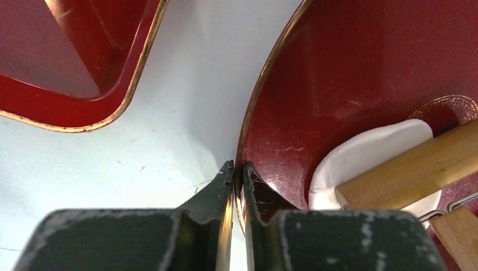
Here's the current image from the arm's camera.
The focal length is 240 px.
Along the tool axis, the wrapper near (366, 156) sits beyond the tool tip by 1.0 centimetres.
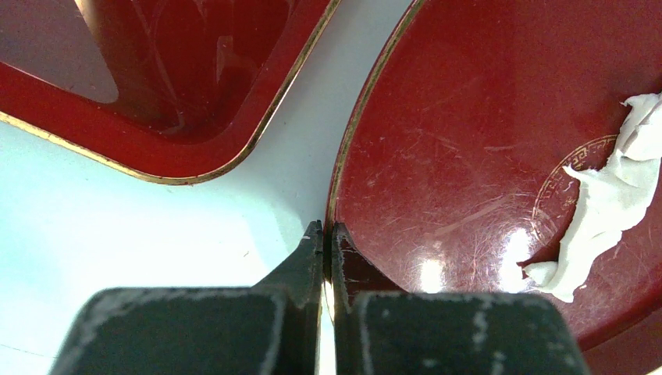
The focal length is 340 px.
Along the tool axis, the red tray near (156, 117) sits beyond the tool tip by 1.6 centimetres.
